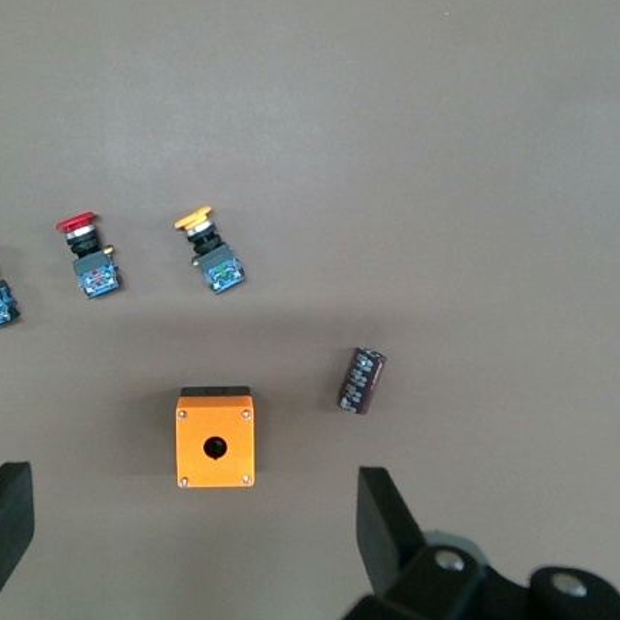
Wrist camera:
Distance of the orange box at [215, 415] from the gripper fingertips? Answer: 35.3 cm
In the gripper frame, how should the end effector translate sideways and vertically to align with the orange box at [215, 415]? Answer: 0.6 cm to the left / 10.6 cm down
